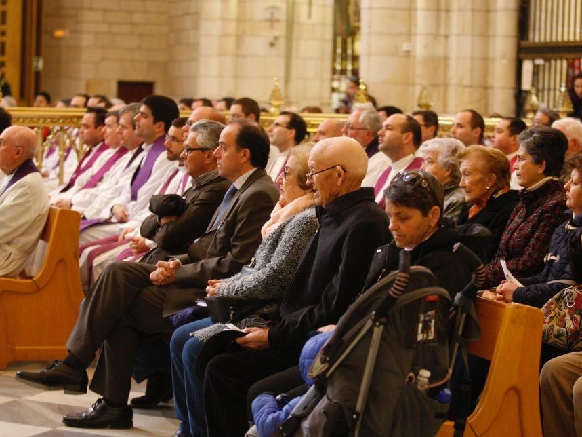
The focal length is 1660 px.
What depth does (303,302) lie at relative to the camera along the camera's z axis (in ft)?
22.2

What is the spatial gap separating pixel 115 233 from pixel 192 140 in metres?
2.82

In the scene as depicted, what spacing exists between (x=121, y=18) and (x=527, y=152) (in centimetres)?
2206

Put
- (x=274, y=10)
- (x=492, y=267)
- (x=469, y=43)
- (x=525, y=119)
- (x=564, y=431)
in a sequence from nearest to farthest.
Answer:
(x=564, y=431) < (x=492, y=267) < (x=525, y=119) < (x=469, y=43) < (x=274, y=10)

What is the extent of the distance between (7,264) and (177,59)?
19.6 metres

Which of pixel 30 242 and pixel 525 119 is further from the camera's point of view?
pixel 525 119

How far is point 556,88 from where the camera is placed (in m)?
20.9

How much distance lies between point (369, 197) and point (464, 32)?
48.4 ft

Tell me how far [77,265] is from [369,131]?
2933 millimetres

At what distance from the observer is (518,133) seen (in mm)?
12198

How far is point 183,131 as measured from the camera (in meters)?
11.0

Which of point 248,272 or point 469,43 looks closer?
point 248,272

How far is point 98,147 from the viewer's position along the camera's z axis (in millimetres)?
14498

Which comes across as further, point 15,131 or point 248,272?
point 15,131

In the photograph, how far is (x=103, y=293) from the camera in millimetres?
8192

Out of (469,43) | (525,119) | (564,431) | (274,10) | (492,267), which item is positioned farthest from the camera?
(274,10)

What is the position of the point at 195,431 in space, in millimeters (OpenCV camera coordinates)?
(-416, 927, 7240)

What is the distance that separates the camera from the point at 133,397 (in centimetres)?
912

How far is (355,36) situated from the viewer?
92.0 feet

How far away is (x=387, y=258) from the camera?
6078 mm

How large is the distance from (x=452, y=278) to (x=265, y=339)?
3.78 ft

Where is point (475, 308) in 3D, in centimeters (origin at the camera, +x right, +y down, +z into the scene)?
(67, 33, 602)

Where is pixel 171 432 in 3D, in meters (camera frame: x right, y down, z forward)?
(-0.58, 1.04, 8.12)
